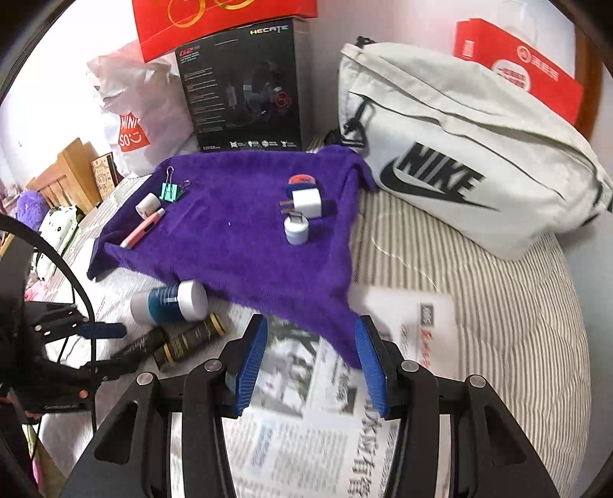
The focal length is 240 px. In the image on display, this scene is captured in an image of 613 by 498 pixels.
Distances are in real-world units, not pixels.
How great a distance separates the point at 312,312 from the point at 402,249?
0.127 metres

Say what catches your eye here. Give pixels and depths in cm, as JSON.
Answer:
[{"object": "round USB adapter", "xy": [296, 231], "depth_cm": 22.3}, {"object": "newspaper", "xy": [307, 441], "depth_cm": 13.4}, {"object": "small blue tin", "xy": [301, 182], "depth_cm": 27.3}, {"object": "purple towel", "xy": [245, 245], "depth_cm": 24.4}, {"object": "white charger", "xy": [307, 204], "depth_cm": 24.2}]

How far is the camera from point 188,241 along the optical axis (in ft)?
0.833

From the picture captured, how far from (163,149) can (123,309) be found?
1.012ft

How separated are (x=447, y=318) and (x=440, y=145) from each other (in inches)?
6.58

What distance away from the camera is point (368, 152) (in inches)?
10.08

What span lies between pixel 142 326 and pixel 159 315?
49mm

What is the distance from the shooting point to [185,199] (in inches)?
12.07

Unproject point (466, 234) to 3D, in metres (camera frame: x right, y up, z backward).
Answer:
(0.182, 0.031, -0.234)

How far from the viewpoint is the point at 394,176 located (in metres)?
0.252

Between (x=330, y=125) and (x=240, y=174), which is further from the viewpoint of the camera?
(x=330, y=125)

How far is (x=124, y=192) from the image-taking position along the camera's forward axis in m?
0.367

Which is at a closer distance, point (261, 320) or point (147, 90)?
point (261, 320)

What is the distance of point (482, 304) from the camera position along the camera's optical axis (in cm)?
18.9

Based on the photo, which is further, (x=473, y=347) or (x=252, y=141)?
(x=252, y=141)

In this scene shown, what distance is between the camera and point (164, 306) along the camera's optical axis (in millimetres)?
173

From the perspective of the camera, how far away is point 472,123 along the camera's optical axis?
171mm

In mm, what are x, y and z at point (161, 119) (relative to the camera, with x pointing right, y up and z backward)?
(-264, 248, -295)
